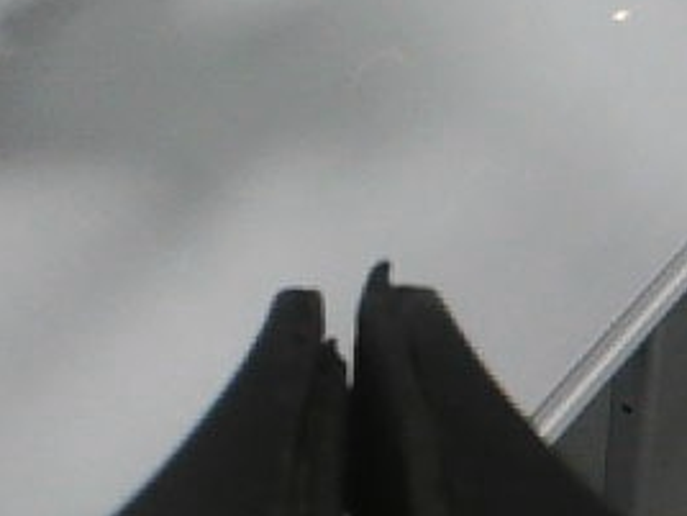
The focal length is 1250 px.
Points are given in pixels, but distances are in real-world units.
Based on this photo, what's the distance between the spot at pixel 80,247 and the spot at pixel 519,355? Roughly 22.8cm.
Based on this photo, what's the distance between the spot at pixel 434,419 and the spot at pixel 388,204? Roughly 43.4cm.
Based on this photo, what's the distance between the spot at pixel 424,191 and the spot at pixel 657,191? Roughly 17.5cm.
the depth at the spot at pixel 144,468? Roughly 45.8cm.
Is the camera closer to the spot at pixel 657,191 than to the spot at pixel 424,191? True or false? False.
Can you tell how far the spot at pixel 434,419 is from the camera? Roughly 9.7cm.
